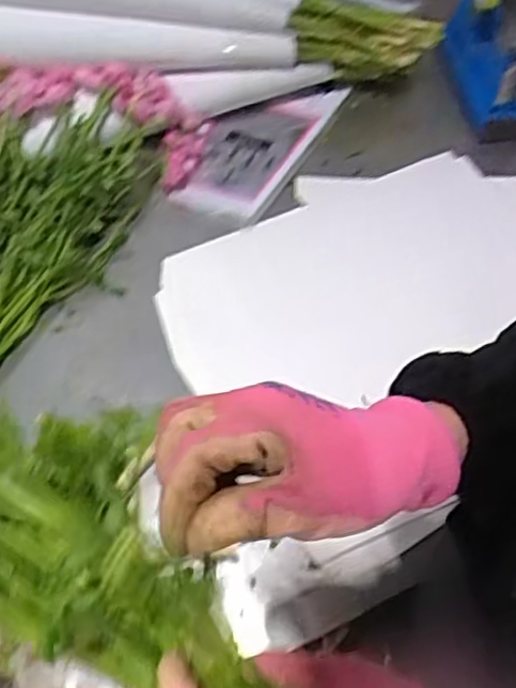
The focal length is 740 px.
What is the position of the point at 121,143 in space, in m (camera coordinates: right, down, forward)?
(-0.167, -0.244, 0.899)

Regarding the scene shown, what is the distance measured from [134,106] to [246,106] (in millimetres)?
153

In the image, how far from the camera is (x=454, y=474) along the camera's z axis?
33.4 cm

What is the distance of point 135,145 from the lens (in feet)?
2.94

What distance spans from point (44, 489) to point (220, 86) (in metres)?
0.71

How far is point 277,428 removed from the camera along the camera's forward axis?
29.4 cm

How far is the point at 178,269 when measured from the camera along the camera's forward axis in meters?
0.82

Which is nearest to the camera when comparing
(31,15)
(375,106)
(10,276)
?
(10,276)

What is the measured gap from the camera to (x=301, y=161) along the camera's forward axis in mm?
920

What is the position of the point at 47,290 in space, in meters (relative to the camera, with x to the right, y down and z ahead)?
(-0.229, -0.059, 0.800)

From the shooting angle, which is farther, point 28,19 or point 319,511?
point 28,19

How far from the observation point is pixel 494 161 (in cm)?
93.7

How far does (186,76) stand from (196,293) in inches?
11.31

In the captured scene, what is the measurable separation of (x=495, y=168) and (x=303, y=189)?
249 millimetres

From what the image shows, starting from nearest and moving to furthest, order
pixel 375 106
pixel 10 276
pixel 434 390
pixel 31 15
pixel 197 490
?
pixel 197 490, pixel 434 390, pixel 10 276, pixel 31 15, pixel 375 106

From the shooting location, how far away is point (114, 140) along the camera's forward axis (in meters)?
0.92

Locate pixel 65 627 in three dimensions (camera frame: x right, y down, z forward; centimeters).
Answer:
(-7.5, 11.1, 28.9)

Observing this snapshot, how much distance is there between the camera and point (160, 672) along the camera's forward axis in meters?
0.32

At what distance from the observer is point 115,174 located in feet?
2.81

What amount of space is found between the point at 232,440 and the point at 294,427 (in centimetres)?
2.6

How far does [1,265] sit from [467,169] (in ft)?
1.84

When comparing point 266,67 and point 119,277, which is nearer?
point 119,277

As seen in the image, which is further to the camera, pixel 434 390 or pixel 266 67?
pixel 266 67
